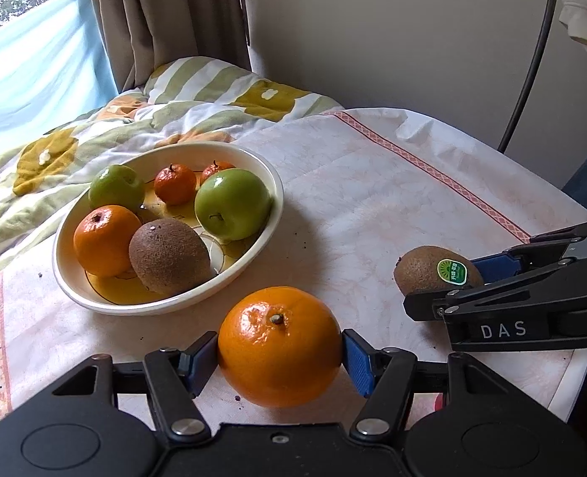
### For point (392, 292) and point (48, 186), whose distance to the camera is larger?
point (48, 186)

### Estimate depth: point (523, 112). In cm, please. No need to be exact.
56 cm

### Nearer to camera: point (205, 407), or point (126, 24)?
point (205, 407)

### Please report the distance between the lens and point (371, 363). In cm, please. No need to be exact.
10 cm

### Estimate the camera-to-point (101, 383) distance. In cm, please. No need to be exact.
7 cm

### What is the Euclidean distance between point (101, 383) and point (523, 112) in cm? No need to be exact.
86 cm

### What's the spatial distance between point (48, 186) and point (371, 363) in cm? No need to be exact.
88 cm

